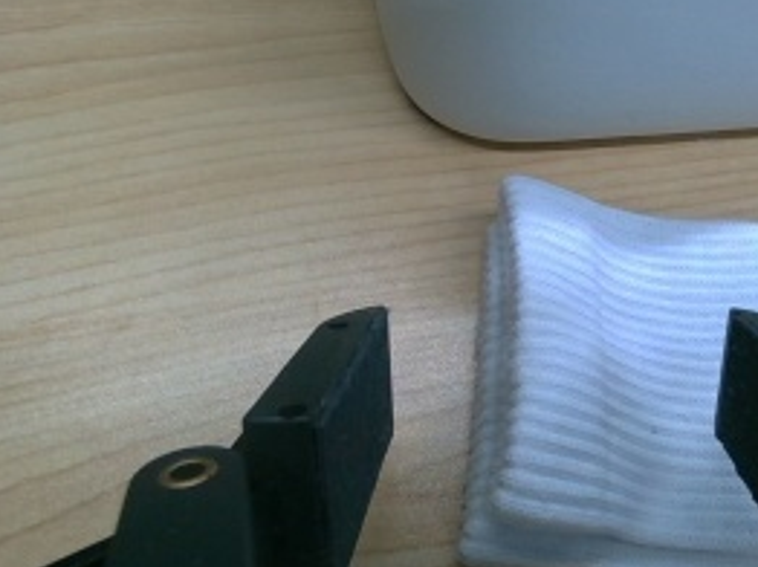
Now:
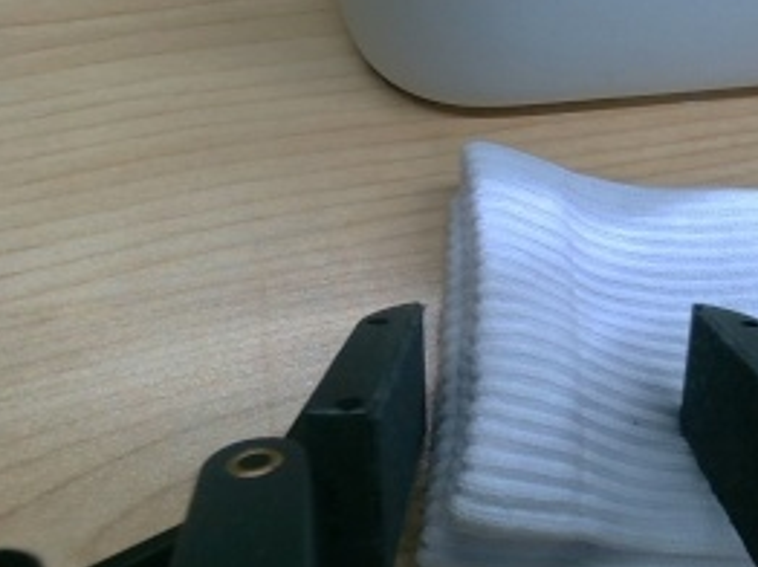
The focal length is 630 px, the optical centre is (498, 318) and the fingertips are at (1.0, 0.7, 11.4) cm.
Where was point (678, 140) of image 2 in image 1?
[693, 176]
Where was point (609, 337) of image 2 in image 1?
[632, 353]
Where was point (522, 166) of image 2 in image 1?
[554, 198]
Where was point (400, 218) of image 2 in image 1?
[440, 242]
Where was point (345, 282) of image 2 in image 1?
[390, 299]
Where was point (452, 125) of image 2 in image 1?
[487, 158]
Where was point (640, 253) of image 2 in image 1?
[661, 278]
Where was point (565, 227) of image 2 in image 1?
[593, 253]
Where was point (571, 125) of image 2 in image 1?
[595, 160]
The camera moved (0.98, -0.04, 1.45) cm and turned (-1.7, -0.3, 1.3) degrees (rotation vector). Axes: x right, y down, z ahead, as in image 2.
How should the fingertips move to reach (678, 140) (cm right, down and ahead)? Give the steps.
Match in image 1: (693, 176)
Lens distortion: small
Without the rotation = (693, 176) rotated by (1.7, 0.3, -1.3) degrees = (695, 151)
Disparity in x = 695 - 678 = 17 px
Pixels from centre = 695 - 498 = 197 px
Depth = (focal length * move right - pixels from centre * move ahead) / disparity = (630 * 0.98 - 197 * 1.45) / 17 = (617.4 - 285.65) / 17 = 331.75 / 17 = 19.5 cm
Right of the camera = (x - centre x) * depth / focal length = (678 - 498) * 19.5 / 630 = 5.6 cm
Down from the camera = (y - centre y) * depth / focal length = (140 - 318) * 19.5 / 630 = -5.5 cm
Offset = (right, down, depth) - fingertips = (5.6, -5.5, 19.5) - (1.0, 0.7, 11.4) = (4.6, -6.2, 8.1) cm
Between the fingers? no
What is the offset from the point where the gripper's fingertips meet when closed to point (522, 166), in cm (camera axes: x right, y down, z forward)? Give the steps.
Match in image 1: (554, 198)
Lens distortion: small
Without the rotation = (554, 198) rotated by (1.7, 0.3, -1.3) degrees = (555, 177)
Disparity in x = 555 - 522 = 33 px
Pixels from centre = 555 - 498 = 57 px
Depth = (focal length * move right - pixels from centre * move ahead) / disparity = (630 * 0.98 - 57 * 1.45) / 33 = (617.4 - 82.65) / 33 = 534.75 / 33 = 16.2 cm
Right of the camera = (x - centre x) * depth / focal length = (522 - 498) * 16.2 / 630 = 0.6 cm
Down from the camera = (y - centre y) * depth / focal length = (166 - 318) * 16.2 / 630 = -3.9 cm
Offset = (right, down, depth) - fingertips = (0.6, -3.9, 16.2) - (1.0, 0.7, 11.4) = (-0.4, -4.6, 4.8) cm
Between the fingers? no
